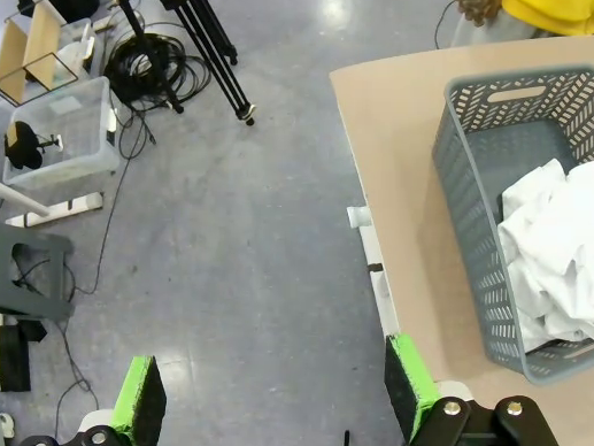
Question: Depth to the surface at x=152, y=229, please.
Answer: Approx. 1.46m.

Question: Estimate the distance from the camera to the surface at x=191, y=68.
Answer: Approx. 1.62m.

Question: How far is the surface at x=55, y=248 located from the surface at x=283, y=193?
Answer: Approx. 0.88m.

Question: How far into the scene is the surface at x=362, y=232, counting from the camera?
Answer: Approx. 1.32m.

